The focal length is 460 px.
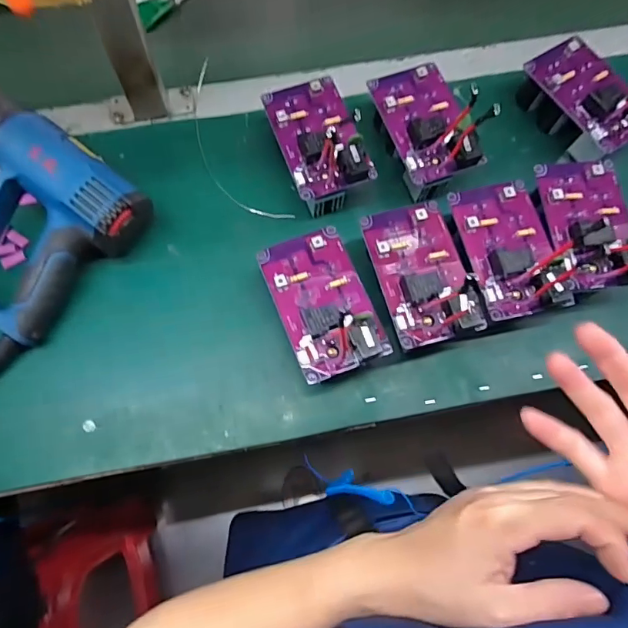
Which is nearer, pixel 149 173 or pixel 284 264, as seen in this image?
pixel 284 264

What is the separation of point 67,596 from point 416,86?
0.88m

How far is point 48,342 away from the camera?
458mm

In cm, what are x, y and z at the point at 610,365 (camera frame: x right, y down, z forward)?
(14.5, 2.5, 23.2)

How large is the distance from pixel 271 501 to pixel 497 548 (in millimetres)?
1066

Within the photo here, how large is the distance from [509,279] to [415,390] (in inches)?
5.49

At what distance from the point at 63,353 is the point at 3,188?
0.17 metres

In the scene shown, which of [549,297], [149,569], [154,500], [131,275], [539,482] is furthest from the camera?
[154,500]

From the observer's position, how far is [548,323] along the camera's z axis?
0.49 metres

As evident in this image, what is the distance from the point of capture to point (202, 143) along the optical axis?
0.54 metres

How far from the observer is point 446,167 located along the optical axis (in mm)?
481

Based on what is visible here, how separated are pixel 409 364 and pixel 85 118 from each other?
48.0cm

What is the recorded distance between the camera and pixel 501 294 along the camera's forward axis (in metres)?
0.44

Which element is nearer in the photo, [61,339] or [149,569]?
[61,339]

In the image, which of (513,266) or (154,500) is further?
(154,500)

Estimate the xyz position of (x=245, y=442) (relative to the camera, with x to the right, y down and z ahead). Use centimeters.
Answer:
(-6.7, 12.5, 44.4)

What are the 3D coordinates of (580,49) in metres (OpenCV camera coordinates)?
(0.299, -0.297, 0.530)

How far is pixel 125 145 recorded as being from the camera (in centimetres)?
53.7

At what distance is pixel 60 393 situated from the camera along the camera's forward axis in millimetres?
450

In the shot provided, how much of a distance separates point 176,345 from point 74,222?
0.16 metres

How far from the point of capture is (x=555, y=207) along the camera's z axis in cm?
47.8

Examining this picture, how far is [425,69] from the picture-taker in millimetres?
507

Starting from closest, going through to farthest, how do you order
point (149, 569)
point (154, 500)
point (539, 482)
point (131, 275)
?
point (539, 482) < point (131, 275) < point (149, 569) < point (154, 500)
